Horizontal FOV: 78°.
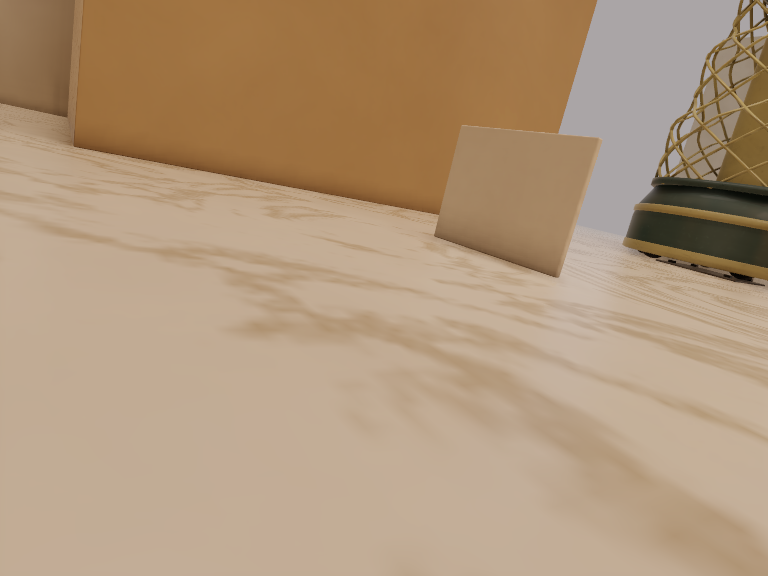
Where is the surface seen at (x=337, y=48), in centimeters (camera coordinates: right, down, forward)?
(-8.5, -43.7, 86.7)

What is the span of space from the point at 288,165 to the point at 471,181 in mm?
438

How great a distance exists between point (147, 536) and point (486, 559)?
0.057 metres

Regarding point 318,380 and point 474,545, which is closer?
point 474,545

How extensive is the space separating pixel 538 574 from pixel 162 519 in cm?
6.5

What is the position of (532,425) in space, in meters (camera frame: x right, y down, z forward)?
(0.044, 0.041, 0.142)

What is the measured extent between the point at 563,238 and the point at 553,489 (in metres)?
0.403

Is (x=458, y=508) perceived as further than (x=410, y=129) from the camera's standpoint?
No

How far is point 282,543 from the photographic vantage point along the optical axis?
0.078m

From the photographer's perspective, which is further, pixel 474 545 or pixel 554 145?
pixel 554 145

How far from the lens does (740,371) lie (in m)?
0.268

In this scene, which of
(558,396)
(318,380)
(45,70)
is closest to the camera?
(318,380)

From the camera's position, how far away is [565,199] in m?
0.475

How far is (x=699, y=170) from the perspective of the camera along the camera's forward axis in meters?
7.179

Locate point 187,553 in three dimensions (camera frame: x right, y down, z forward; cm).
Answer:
(-3.0, 4.0, 7.2)

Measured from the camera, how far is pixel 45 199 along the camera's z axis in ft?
0.982

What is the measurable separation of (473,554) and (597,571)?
0.95 inches

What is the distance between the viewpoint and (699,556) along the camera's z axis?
3.91 inches

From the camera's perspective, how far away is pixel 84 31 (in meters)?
0.669

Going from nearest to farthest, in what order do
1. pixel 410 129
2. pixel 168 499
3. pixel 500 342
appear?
1. pixel 168 499
2. pixel 500 342
3. pixel 410 129

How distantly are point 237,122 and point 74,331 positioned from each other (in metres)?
0.759

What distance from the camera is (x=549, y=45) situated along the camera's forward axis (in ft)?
3.721

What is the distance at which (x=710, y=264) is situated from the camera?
4.037 ft
